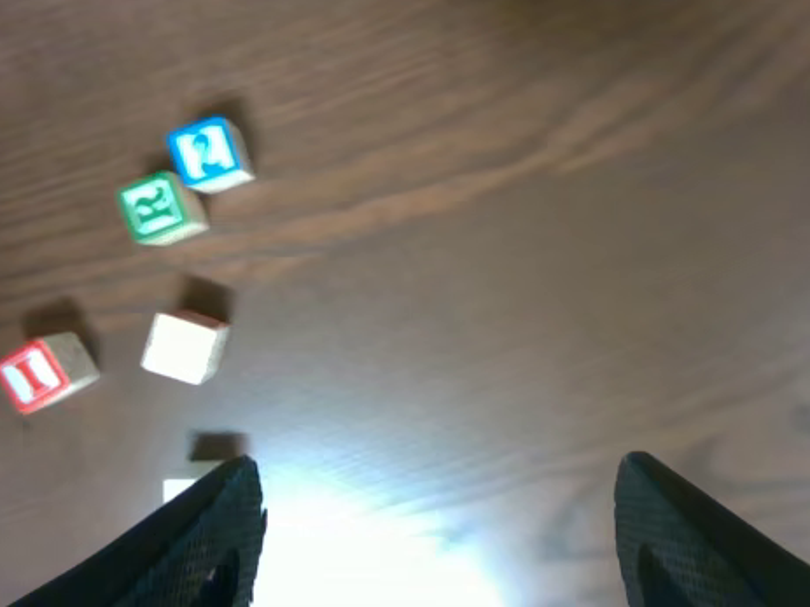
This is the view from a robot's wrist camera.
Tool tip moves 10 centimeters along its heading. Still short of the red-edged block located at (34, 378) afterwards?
yes

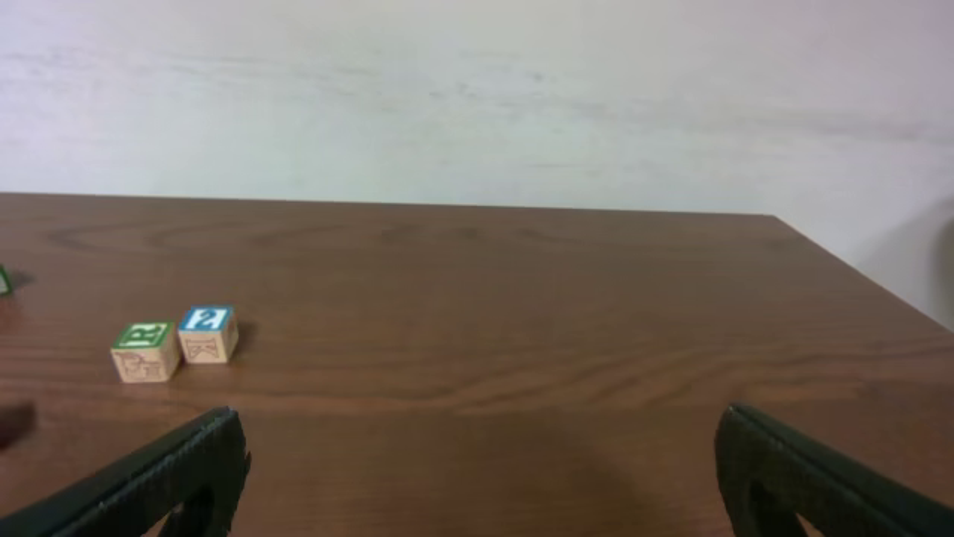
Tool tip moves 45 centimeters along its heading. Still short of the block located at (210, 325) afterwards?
no

